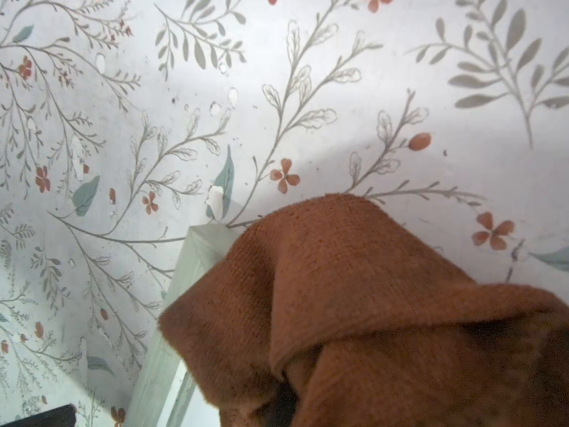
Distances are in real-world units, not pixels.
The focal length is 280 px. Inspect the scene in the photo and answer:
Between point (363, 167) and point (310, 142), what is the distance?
0.086 ft

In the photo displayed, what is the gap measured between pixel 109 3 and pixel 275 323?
20.6 centimetres

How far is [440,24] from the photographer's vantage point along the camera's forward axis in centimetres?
9.6

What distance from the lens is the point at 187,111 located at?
15.6 centimetres

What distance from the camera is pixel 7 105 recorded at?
244 millimetres

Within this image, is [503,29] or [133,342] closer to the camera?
[503,29]

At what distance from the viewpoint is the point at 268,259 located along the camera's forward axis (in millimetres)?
92

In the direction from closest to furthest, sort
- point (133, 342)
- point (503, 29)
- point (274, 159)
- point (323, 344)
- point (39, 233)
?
point (323, 344), point (503, 29), point (274, 159), point (133, 342), point (39, 233)

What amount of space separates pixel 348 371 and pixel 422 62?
0.329 feet

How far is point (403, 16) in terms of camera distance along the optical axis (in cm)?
10.2

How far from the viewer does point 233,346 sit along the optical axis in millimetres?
86

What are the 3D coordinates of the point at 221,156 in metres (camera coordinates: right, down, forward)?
(-0.031, -0.026, 0.146)

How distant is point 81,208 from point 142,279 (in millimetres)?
70

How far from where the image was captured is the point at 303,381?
0.066 meters

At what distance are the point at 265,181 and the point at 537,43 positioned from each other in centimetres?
11.1

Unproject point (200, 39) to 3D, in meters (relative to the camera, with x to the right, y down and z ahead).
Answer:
(-0.041, -0.082, 0.149)

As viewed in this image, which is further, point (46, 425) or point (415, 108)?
point (46, 425)

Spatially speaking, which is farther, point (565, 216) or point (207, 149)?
point (207, 149)

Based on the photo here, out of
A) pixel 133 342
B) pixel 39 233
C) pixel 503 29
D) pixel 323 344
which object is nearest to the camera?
pixel 323 344

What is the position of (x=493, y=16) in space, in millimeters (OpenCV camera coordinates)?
(71, -62, 88)

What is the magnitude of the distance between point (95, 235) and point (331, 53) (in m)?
0.179

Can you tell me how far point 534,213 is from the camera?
84mm

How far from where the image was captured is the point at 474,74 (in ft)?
0.299
